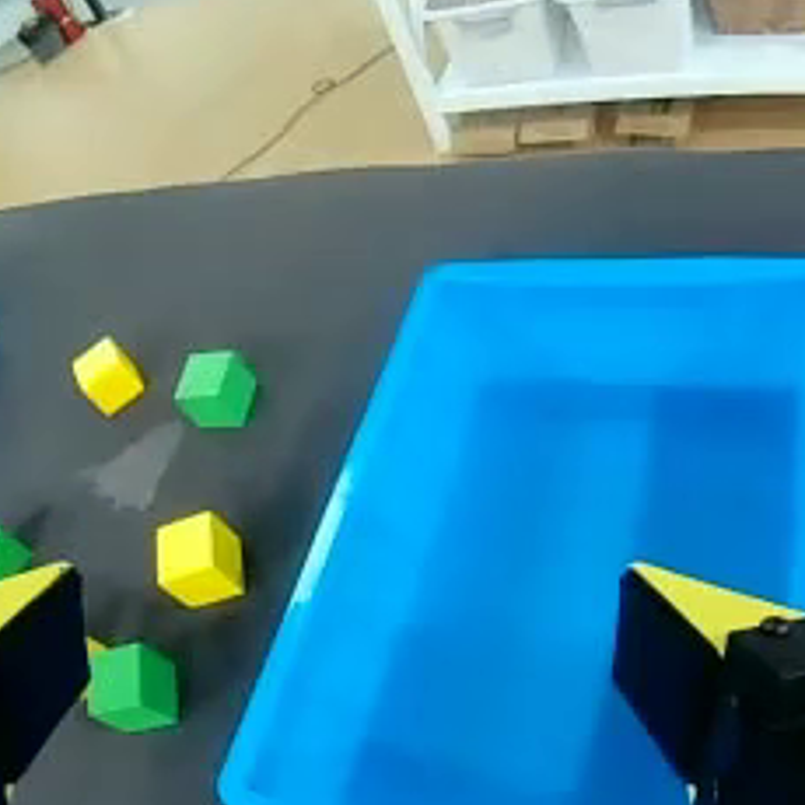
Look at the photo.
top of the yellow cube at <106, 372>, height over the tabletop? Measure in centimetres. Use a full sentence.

The top of the yellow cube at <106, 372> is 3.0 cm above the tabletop.

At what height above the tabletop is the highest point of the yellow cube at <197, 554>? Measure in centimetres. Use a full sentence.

The top of the yellow cube at <197, 554> is 3.2 cm above the tabletop.

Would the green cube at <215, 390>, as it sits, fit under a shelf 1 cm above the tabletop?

No

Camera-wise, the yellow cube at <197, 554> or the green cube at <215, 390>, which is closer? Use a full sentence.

Measured from the camera, the closer of the yellow cube at <197, 554> and the green cube at <215, 390> is the yellow cube.

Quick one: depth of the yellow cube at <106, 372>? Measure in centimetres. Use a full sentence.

The scene depth at the yellow cube at <106, 372> is 42.8 cm.

